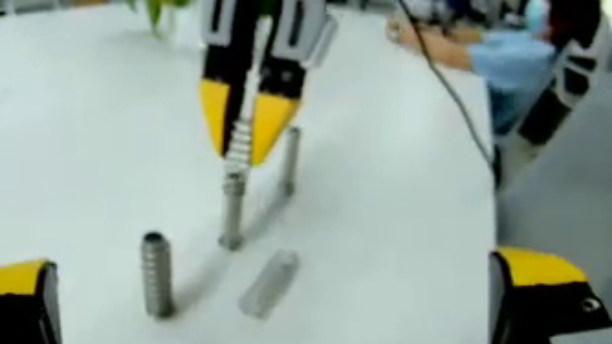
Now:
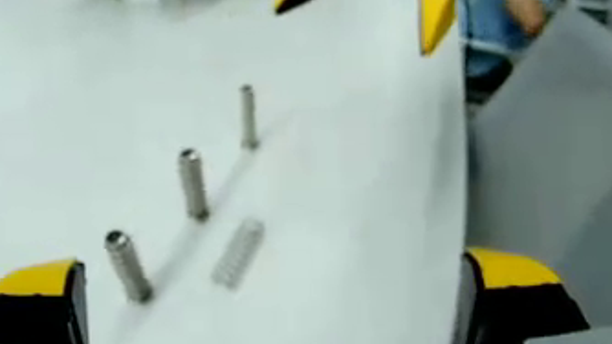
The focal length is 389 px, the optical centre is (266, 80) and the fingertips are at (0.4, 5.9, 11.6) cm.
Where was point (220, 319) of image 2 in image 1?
out of view
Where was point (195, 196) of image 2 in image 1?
[231, 223]
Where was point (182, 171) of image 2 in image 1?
[229, 193]
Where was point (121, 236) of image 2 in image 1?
[161, 240]
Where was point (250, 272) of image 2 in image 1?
[281, 306]
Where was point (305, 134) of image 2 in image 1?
[344, 186]
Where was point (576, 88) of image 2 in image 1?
[603, 153]
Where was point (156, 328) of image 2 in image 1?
out of view
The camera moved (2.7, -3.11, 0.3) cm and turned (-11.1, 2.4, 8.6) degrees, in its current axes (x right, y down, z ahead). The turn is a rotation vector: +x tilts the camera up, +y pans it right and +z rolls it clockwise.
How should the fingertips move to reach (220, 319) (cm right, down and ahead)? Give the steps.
In image 1: out of view, so can't triangulate
Depth ≈ 19.2 cm
Right of the camera ≈ -2.6 cm
Down from the camera ≈ 13.7 cm
Offset = (right, down, depth) − fingertips = (-2.6, 13.7, 19.2) − (0.4, 5.9, 11.6) = (-3.0, 7.8, 7.6) cm
Would closing now pinch that exact spot? no
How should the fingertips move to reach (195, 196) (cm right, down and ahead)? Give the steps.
In image 1: (231, 223)
Lens distortion: small
Corrected for the turn = (231, 223) rotated by (11.1, -2.4, -8.6) degrees = (232, 147)
Shift in y = 147 − 196 = -49 px
Pixels from centre = 147 − 80 = 67 px
Depth = (focal length × move down − pixels from centre × move ahead) ÷ shift = (389 × (-3.11) − 67 × 0.3) ÷ (-49) = (-1209.79 − 20.1) ÷ (-49) = -1229.89 ÷ (-49) = 25.1 cm
Right of the camera ≈ -4.8 cm
Down from the camera ≈ 7.8 cm
Offset = (right, down, depth) − fingertips = (-4.8, 7.8, 25.1) − (0.4, 5.9, 11.6) = (-5.2, 1.9, 13.5) cm
Would closing now pinch that exact spot? no
